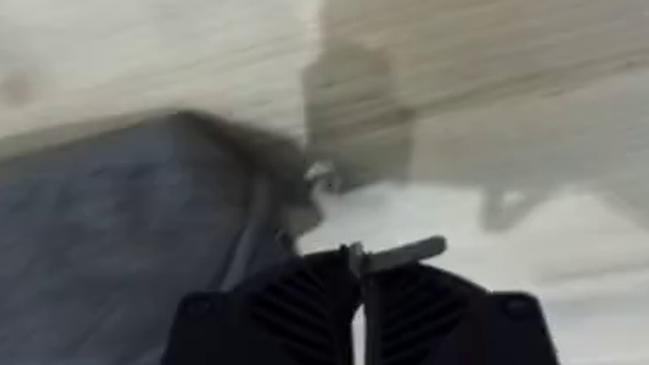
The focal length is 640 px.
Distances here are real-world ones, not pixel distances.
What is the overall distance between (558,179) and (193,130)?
0.435 ft

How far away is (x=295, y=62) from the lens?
21.7 centimetres

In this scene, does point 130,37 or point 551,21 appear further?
point 130,37

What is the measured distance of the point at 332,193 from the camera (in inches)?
9.79

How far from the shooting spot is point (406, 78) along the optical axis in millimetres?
214

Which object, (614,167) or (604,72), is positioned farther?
(614,167)

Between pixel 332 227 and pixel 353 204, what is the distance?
0.015 meters

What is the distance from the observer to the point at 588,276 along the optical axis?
0.834 ft

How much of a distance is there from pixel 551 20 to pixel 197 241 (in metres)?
0.136

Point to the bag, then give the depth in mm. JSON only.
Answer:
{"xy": [14, 274], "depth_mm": 227}

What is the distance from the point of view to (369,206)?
249 millimetres

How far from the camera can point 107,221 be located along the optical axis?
9.16 inches

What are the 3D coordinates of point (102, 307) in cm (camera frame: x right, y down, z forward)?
(-7.2, 4.1, 21.1)

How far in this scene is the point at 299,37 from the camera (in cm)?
21.1

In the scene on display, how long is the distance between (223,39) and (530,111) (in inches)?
4.13

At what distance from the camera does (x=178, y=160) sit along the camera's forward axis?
0.761ft

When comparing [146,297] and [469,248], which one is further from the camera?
[469,248]

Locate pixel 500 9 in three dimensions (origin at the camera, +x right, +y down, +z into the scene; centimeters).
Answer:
(5.4, -5.2, 19.5)
